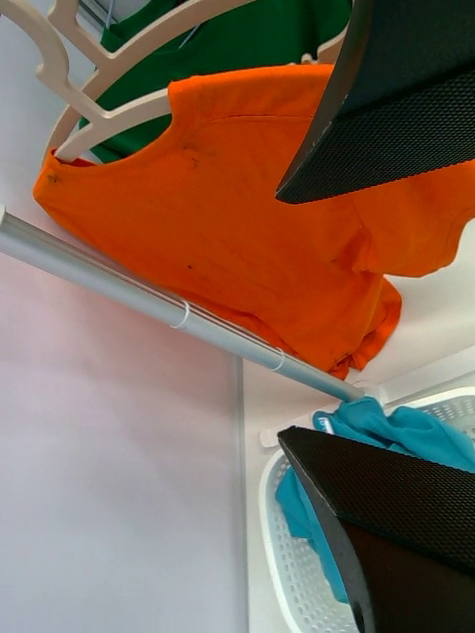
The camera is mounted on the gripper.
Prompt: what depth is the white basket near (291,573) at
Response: Around 49.6 cm

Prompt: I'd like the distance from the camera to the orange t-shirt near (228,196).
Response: Around 35.1 cm

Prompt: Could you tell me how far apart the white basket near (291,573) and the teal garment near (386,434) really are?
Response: Around 23.0 cm

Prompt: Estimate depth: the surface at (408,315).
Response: Around 55.7 cm

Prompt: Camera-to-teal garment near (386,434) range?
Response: Around 43.8 cm

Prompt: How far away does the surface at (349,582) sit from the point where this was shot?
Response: Around 8.3 cm

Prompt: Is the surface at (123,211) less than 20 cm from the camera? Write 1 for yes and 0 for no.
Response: 0

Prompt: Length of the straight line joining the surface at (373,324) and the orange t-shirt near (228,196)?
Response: Around 31.8 cm

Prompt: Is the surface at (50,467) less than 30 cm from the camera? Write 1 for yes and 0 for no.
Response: 0

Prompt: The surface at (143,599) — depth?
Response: Around 46.3 cm

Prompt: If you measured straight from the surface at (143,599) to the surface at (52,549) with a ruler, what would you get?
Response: Around 14.4 cm

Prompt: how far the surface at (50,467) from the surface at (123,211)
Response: Around 29.0 cm

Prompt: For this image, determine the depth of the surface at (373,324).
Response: Around 56.1 cm

